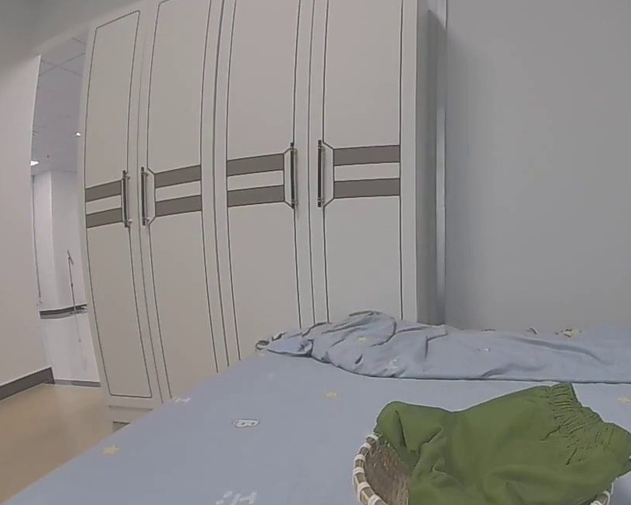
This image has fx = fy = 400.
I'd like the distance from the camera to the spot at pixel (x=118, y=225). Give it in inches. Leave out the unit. 73.3
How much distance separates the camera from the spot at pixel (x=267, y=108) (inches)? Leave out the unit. 63.3
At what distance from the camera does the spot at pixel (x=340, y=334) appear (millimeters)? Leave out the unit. 1120
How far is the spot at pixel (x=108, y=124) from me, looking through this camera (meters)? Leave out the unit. 1.867
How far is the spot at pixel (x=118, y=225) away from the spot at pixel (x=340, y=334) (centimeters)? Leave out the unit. 126.1
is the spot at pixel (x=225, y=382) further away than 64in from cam nope
